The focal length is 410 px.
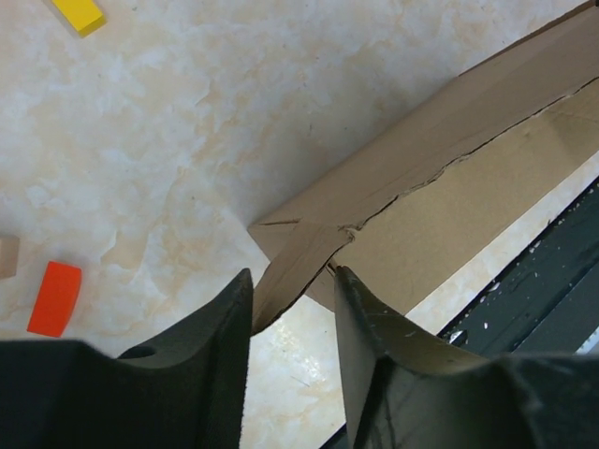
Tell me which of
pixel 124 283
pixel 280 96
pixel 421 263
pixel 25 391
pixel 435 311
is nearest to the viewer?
pixel 25 391

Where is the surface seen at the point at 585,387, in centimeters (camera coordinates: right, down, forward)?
(2.3, 1.3, 3.2)

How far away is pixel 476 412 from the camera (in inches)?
1.21

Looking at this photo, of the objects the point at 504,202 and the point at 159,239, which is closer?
the point at 504,202

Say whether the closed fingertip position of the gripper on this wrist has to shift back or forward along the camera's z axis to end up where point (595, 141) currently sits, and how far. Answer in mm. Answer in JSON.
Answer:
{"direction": "forward", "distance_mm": 65}

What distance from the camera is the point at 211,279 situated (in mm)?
344

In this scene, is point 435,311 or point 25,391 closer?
point 25,391

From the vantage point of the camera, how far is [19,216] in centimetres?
31.0

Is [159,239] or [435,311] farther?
[435,311]

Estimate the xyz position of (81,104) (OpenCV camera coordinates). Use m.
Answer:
(-0.176, -0.097, 0.322)

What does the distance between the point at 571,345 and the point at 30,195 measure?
52.9 cm

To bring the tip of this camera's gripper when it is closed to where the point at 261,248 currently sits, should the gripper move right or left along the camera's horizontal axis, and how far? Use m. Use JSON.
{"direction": "left", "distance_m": 0.031}

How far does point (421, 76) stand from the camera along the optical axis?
15.53 inches

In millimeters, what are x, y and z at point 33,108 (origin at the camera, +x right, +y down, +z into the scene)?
(-210, -91, 314)

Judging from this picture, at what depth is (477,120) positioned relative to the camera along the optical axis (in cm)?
17.7

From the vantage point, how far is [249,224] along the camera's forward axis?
34.9 centimetres

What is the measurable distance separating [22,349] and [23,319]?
1.118 feet

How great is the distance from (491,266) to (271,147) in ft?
0.821

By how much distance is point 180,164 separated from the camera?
0.340 metres

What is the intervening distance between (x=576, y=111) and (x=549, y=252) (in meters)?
0.262

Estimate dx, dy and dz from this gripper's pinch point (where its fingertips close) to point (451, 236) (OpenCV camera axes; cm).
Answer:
(7.2, -1.4, 3.9)

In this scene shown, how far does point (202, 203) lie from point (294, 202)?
7.9cm

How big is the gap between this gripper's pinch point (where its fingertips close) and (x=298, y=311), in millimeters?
218

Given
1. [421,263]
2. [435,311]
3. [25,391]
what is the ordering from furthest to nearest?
[435,311] → [421,263] → [25,391]

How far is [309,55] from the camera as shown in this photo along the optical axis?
0.368 m

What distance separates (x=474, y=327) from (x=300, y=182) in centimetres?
22.5

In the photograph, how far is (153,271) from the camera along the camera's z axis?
0.333 m
